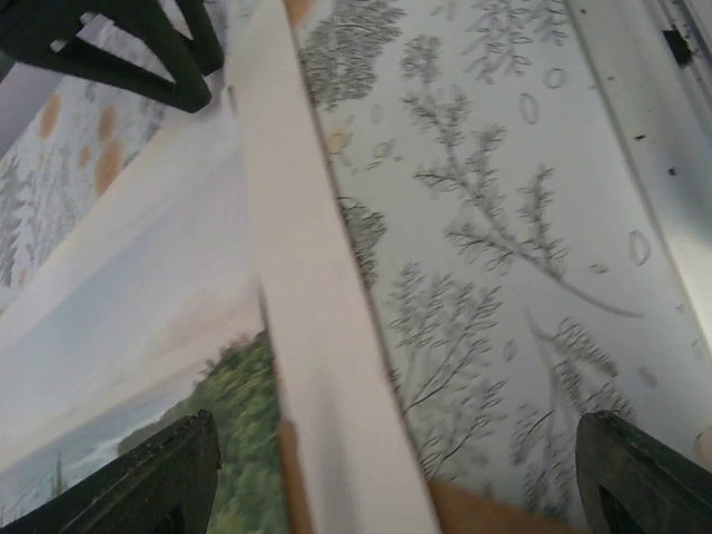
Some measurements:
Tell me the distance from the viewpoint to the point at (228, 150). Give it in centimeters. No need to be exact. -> 25
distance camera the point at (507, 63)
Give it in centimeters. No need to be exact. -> 15
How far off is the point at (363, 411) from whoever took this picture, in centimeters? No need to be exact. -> 16
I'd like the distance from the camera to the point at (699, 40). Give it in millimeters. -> 118
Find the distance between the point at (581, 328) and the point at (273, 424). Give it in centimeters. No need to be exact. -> 12
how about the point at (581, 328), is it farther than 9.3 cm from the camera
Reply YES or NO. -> YES
